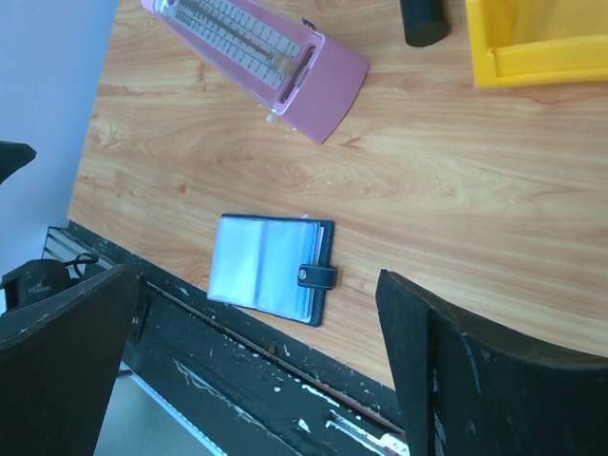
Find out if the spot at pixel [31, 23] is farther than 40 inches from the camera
no
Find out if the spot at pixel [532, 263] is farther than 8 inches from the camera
yes
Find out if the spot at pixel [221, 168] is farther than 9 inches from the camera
yes
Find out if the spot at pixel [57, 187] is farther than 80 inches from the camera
no
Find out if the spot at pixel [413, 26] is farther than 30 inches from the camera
no
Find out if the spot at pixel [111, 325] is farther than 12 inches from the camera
no
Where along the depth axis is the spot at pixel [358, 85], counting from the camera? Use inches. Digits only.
15.7
